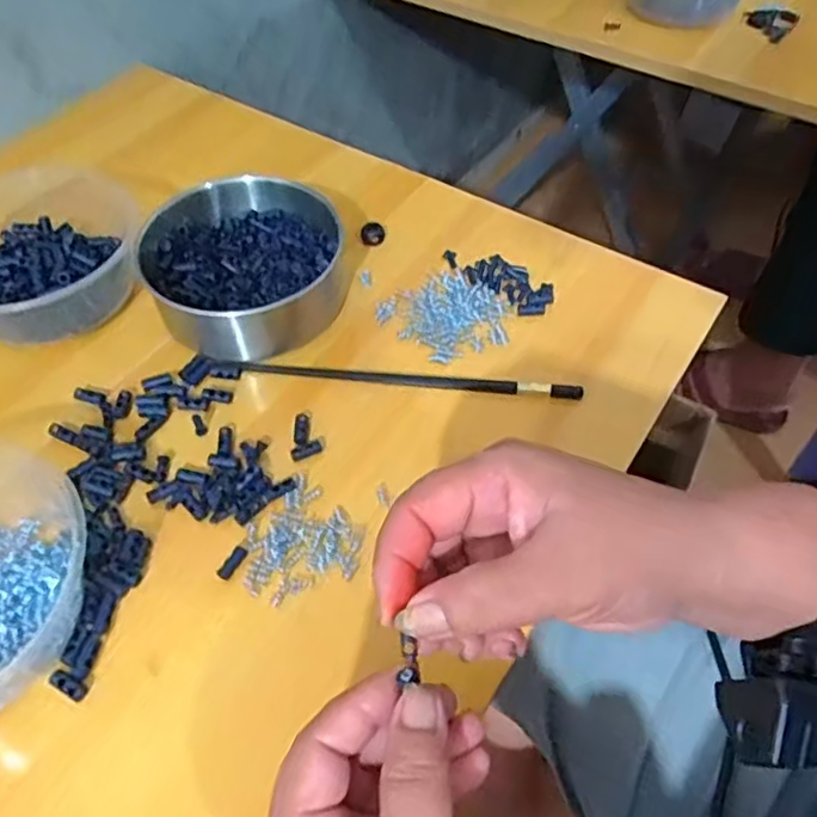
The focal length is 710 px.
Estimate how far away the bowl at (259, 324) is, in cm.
46.8
